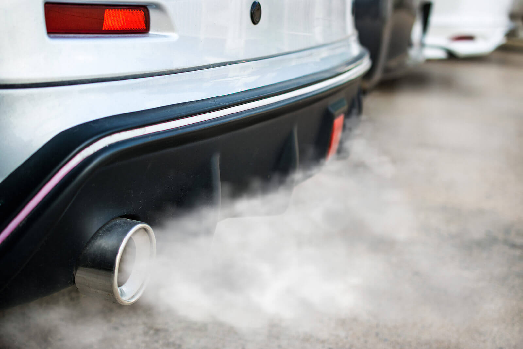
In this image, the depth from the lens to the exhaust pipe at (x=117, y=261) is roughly 854 mm.
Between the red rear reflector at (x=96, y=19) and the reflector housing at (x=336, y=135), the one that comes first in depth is the red rear reflector.
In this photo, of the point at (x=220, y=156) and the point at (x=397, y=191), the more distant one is the point at (x=397, y=191).
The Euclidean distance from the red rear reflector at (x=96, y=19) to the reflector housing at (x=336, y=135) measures 557 mm.
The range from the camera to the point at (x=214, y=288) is 1180 mm.
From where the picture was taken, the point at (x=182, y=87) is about 932 mm away.
